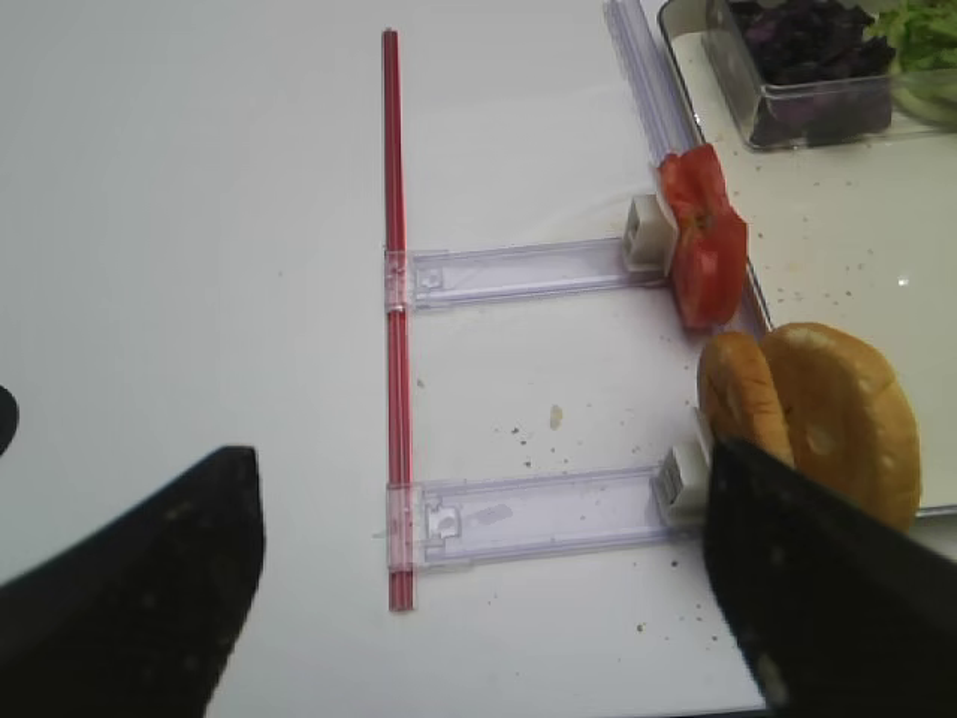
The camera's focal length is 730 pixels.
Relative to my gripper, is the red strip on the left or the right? left
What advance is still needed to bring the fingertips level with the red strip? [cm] 21.8
